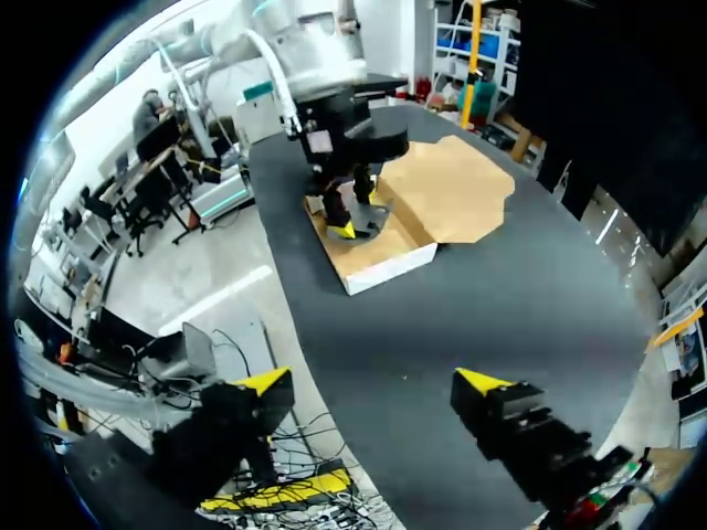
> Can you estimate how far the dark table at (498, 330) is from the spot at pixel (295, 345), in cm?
96.3 cm
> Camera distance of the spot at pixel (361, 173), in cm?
29.2 cm
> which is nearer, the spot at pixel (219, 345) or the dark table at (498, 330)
The dark table at (498, 330)
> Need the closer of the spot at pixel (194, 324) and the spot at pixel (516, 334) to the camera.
The spot at pixel (516, 334)
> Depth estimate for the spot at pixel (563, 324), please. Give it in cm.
29.1 cm
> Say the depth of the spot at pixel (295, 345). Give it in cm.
105.5 cm
